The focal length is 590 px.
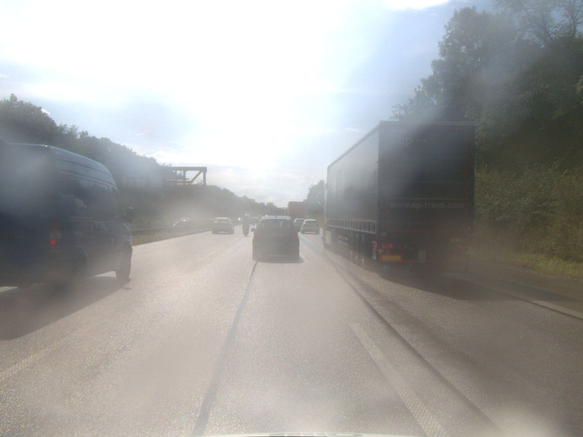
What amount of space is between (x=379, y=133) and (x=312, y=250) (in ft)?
43.3

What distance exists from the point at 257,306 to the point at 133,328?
2.68 metres

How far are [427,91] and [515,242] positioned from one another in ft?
79.0

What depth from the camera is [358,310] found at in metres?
9.74

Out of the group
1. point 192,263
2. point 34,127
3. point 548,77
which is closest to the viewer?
point 192,263

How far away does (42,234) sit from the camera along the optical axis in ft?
29.3

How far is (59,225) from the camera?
31.4 ft

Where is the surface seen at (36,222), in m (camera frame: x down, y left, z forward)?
(0.06, 3.86, 8.88)

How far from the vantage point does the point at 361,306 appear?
10.3 m

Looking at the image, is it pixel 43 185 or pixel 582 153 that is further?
pixel 582 153

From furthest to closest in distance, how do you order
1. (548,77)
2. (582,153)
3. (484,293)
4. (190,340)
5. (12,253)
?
(548,77) → (582,153) → (484,293) → (12,253) → (190,340)

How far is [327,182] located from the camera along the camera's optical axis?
98.7ft

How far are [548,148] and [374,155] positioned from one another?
23.4m

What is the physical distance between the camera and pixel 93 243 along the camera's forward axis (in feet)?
37.0

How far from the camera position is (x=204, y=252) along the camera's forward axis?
25.7 meters

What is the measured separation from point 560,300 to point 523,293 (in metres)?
1.15

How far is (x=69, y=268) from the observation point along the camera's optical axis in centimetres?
991

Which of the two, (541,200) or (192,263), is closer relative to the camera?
(192,263)

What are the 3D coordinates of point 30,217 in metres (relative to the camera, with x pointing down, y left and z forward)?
(-0.01, 3.93, 8.81)

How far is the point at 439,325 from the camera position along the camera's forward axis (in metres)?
8.54

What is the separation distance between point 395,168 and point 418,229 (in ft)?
5.36

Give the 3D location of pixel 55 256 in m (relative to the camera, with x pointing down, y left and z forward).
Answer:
(0.58, 3.79, 9.42)

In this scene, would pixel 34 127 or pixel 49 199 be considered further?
pixel 34 127
